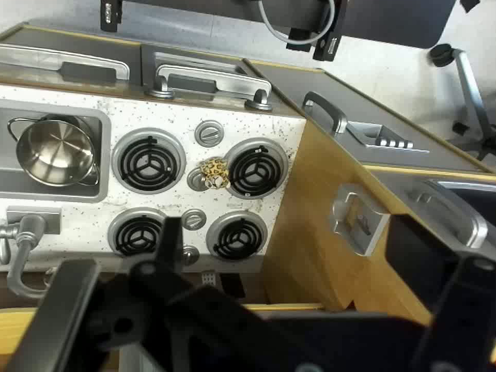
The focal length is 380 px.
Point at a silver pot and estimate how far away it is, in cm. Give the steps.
Location: (55, 150)
Edges: (16, 152), (94, 149)
Size in the image = √((94 − 16)² + (152 − 149)²) = 78 px
Actual size ≈ 13.1 cm
Distance = focal length × actual size / size in the image = 380 × 13.1 / 78 = 63.8 cm
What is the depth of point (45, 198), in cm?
69.3
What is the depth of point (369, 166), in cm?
53.1
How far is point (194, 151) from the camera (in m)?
0.705
